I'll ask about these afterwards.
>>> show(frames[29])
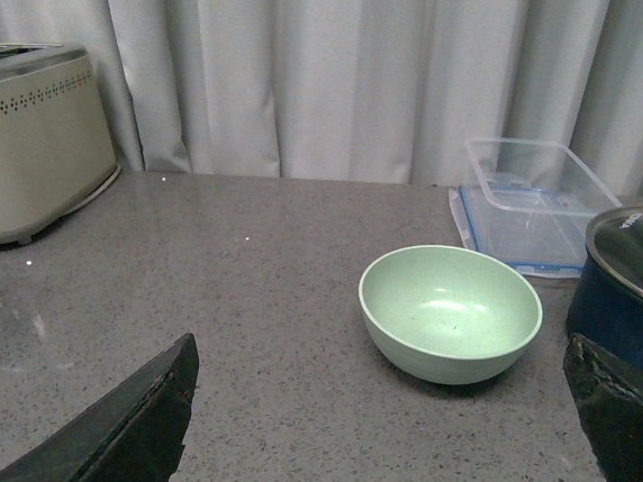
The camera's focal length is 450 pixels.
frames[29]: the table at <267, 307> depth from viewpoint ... 41.6 cm
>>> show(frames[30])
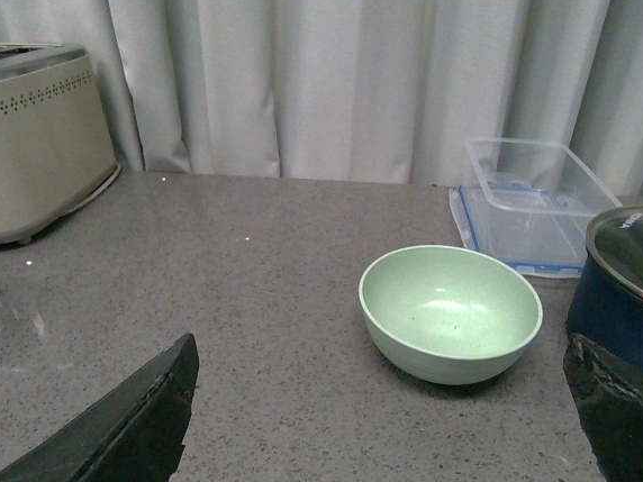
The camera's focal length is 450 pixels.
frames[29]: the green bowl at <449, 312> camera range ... 39.0 cm
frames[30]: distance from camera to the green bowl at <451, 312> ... 39.0 cm
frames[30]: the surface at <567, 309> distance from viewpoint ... 40.6 cm
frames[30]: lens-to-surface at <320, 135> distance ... 63.5 cm
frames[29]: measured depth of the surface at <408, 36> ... 55.3 cm
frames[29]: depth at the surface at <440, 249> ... 39.2 cm
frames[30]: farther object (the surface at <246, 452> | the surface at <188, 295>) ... the surface at <188, 295>
